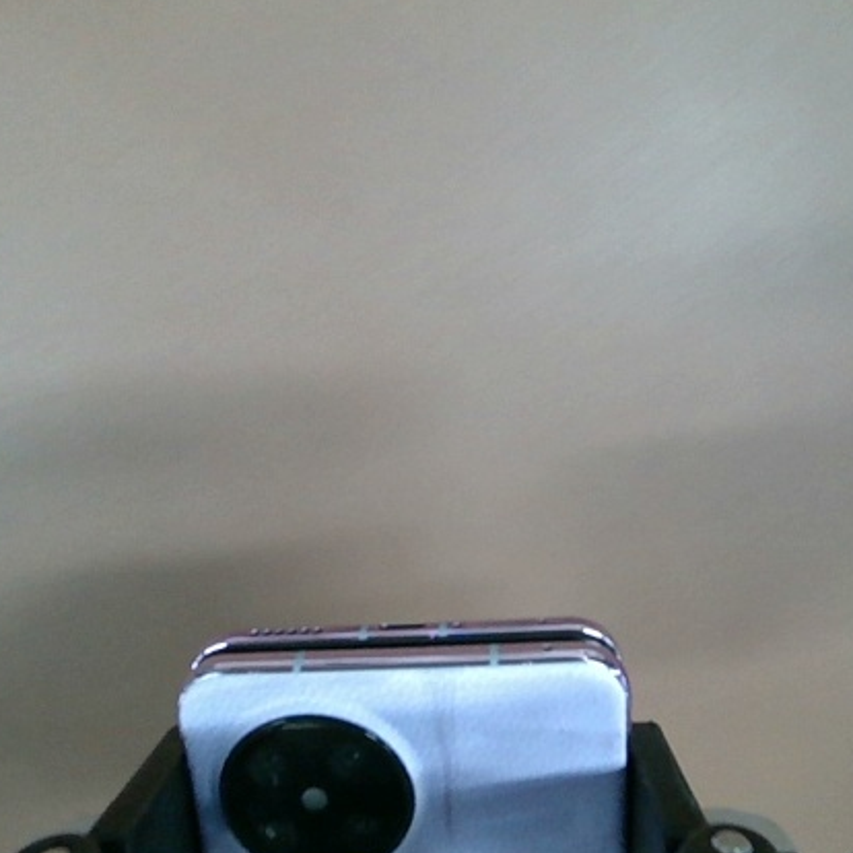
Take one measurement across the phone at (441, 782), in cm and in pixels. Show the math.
True size ≈ 7.5 cm
Endpoints: (194, 782), (623, 782)
Size in the image = 623 − 194 = 429 px
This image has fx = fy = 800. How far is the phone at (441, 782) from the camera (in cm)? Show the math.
Distance from the camera = focal length × true size / size in the image = 800 × 7.5 / 429 = 14.0 cm
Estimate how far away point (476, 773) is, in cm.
13.6
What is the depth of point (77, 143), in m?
0.277
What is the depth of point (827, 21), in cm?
29.1
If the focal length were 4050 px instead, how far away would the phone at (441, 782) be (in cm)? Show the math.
Distance from the camera = focal length × true size / size in the image = 4050 × 7.5 / 429 = 70.8 cm
